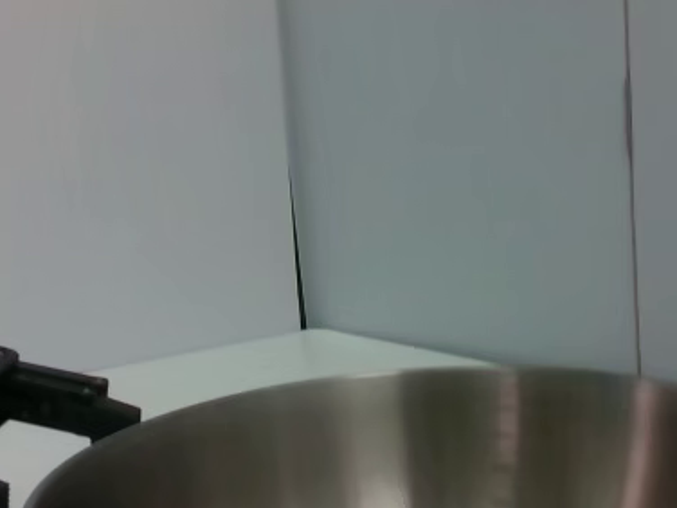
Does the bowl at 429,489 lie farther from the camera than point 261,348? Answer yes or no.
No.
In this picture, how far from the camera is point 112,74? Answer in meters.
0.903 meters.
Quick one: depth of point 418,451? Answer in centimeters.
42.5 centimeters.
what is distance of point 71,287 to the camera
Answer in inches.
35.6 inches.
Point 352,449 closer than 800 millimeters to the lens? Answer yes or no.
Yes.
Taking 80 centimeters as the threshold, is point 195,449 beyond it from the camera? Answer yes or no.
No.
